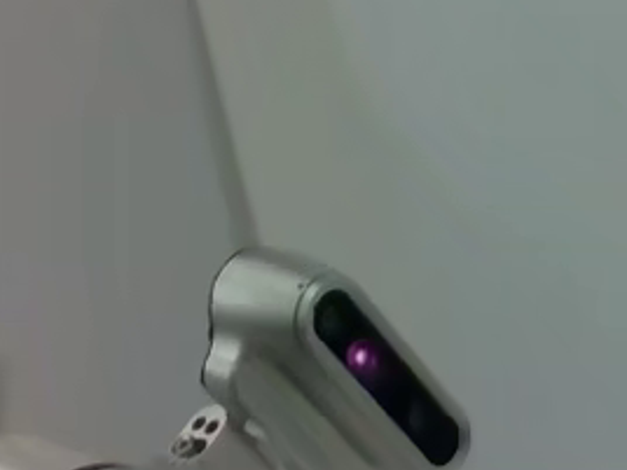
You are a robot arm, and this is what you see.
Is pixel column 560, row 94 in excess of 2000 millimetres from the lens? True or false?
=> false
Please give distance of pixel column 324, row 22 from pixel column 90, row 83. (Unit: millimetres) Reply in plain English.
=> The distance separating pixel column 324, row 22 and pixel column 90, row 83 is roughly 421 millimetres.
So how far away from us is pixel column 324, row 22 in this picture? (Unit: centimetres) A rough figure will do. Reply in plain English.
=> Pixel column 324, row 22 has a depth from the camera of 104 centimetres.
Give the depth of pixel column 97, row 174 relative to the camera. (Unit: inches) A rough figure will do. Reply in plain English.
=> Pixel column 97, row 174 is at a depth of 54 inches.
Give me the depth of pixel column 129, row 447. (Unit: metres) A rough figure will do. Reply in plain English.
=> Pixel column 129, row 447 lies at roughly 1.32 metres from the camera.
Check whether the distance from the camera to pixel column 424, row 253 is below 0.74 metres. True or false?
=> false
